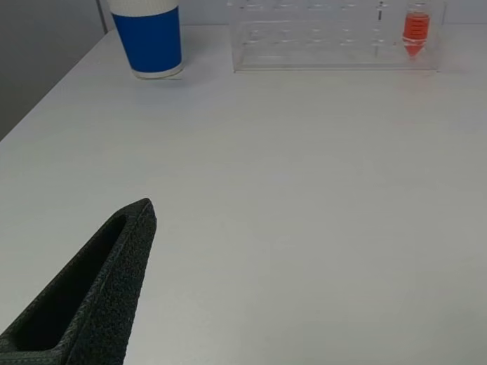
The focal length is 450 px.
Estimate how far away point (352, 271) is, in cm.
28.6
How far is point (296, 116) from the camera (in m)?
0.45
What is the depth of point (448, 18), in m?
0.66
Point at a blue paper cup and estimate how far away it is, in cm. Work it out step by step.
Pixel: (147, 24)
Endpoints: (116, 28), (180, 24)
Size in pixels = sqrt((180 - 116)**2 + (28 - 24)**2) = 64 px
Physical size ~ 6.7 cm
Distance = focal length * physical size / size in pixels = 450 * 6.7 / 64 = 47.1 cm
